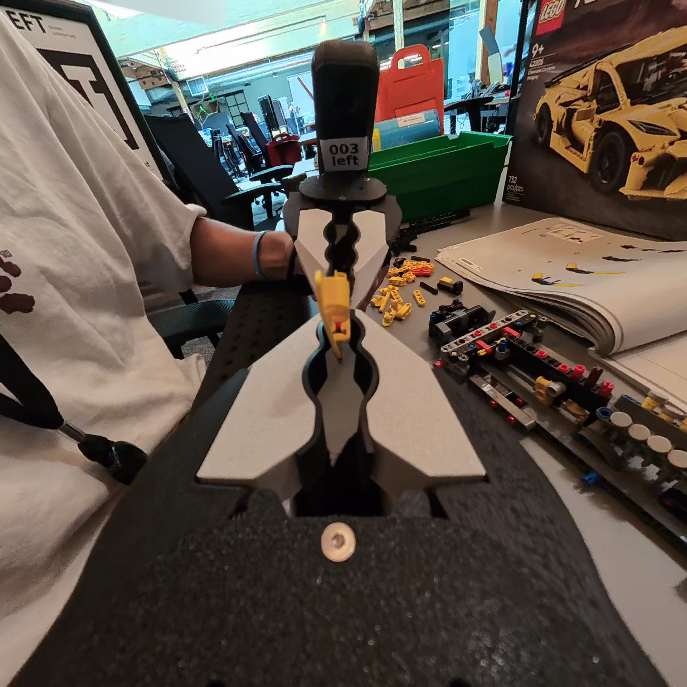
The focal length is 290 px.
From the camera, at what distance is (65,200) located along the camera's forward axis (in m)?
0.252

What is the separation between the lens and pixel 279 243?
0.374m

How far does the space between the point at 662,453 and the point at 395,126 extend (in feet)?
4.284

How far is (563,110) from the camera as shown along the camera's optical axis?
15.38 inches

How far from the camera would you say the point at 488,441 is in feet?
0.234

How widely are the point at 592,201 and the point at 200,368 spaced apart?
56.1 centimetres

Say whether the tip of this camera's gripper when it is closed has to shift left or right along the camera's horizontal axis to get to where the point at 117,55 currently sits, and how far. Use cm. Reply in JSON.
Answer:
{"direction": "left", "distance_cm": 348.6}

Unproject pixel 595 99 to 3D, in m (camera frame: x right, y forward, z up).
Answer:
(0.310, 0.354, 0.300)

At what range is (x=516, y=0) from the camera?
4.024 meters

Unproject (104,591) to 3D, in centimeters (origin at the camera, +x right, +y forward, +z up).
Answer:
(-3.9, 4.7, -4.1)

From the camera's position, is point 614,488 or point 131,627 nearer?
point 131,627

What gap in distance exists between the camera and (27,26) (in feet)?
1.519

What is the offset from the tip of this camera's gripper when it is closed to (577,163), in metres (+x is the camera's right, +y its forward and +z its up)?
(0.322, 0.243, 0.232)

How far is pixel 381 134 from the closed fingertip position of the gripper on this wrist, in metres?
1.245

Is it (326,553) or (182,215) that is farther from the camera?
(182,215)

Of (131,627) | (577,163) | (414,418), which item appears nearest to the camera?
(131,627)

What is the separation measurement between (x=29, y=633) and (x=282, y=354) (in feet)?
0.669

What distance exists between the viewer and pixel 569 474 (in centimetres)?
16.9

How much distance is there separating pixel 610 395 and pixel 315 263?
188mm

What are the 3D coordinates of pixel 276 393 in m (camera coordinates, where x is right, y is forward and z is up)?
(-0.020, 0.086, -0.015)

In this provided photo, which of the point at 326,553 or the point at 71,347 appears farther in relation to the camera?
the point at 71,347

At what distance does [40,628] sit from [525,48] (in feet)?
10.928

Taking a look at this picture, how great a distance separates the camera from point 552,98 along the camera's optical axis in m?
0.399

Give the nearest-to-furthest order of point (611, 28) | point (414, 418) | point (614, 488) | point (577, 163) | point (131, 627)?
point (131, 627) → point (414, 418) → point (614, 488) → point (611, 28) → point (577, 163)

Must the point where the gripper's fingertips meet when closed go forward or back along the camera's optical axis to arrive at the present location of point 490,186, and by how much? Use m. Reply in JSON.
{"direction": "forward", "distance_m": 0.365}

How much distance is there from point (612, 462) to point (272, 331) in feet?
0.924

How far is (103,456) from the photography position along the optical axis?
0.618 feet
